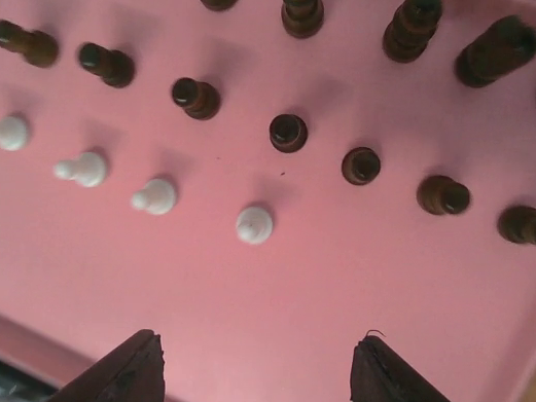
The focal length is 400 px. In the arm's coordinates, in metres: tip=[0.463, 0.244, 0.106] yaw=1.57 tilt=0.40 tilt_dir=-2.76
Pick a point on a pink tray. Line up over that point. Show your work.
Pink tray: at (261, 324)
Where the gripper would land: (292, 276)
Gap right in the image ~ -0.013 m
Gap up in the image ~ -0.022 m
Image right, in the arm's axes = (cos(yaw), sin(yaw)) = (cos(1.57), sin(1.57)) = (0.001, 1.000)
Image up, in the arm's axes = (-sin(yaw), cos(yaw)) = (-1.000, 0.001)
Move = gap right * image right + gap up * image up = -0.013 * (0.001, 1.000) + (-0.022) * (-1.000, 0.001) = (0.022, -0.013) m
Goal = tip + move = (0.463, 0.244) + (0.022, -0.013) = (0.485, 0.231) m
Length of the move = sqrt(0.022**2 + (-0.013)**2) = 0.026 m
Lined up before moving (within 0.02 m)? 0.026 >= 0.02, so no
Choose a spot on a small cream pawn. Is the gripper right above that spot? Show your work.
Small cream pawn: at (10, 134)
Where the gripper would land: (292, 276)
Gap right in the image ~ -0.130 m
Gap up in the image ~ 0.063 m
Image right, in the arm's axes = (cos(yaw), sin(yaw)) = (cos(1.57), sin(1.57)) = (0.001, 1.000)
Image up, in the arm's axes = (-sin(yaw), cos(yaw)) = (-1.000, 0.001)
Move = gap right * image right + gap up * image up = -0.130 * (0.001, 1.000) + 0.063 * (-1.000, 0.001) = (-0.063, -0.130) m
Goal = tip + move = (0.463, 0.244) + (-0.063, -0.130) = (0.400, 0.114) m
Length of the move = sqrt((-0.063)**2 + (-0.130)**2) = 0.144 m
Lined up (within 0.02 m)? 0.144 >= 0.02, so no
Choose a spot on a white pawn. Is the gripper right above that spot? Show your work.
White pawn: at (87, 170)
Where the gripper would land: (292, 276)
Gap right in the image ~ -0.090 m
Gap up in the image ~ 0.046 m
Image right, in the arm's axes = (cos(yaw), sin(yaw)) = (cos(1.57), sin(1.57)) = (0.001, 1.000)
Image up, in the arm's axes = (-sin(yaw), cos(yaw)) = (-1.000, 0.001)
Move = gap right * image right + gap up * image up = -0.090 * (0.001, 1.000) + 0.046 * (-1.000, 0.001) = (-0.046, -0.090) m
Goal = tip + move = (0.463, 0.244) + (-0.046, -0.090) = (0.417, 0.154) m
Length of the move = sqrt((-0.046)**2 + (-0.090)**2) = 0.101 m
Lined up (within 0.02 m)? 0.101 >= 0.02, so no
